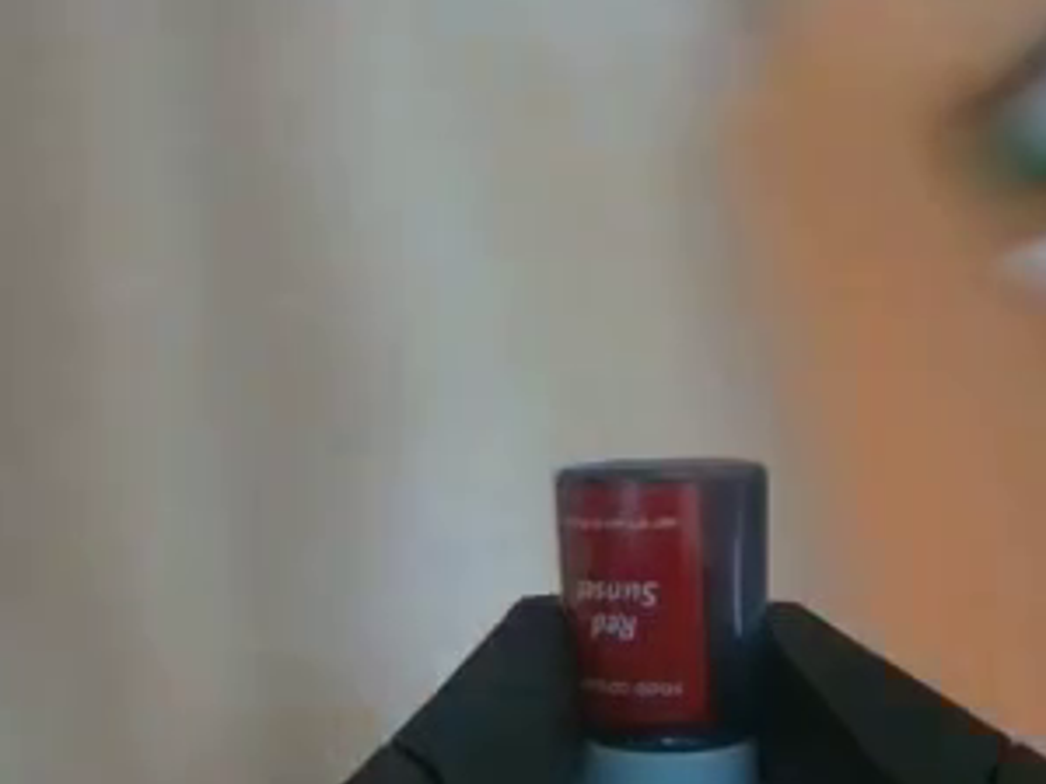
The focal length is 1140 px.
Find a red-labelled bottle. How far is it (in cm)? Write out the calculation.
Location: (662, 516)
Edges: (661, 460), (661, 747)
Span in the image = 747 - 460 = 287 px
Physical span: about 2.4 cm
Distance = focal length * physical span / span in the image = 1140 * 2.4 / 287 = 9.5 cm
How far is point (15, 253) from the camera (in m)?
0.204
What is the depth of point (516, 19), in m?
0.249
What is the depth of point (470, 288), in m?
0.229
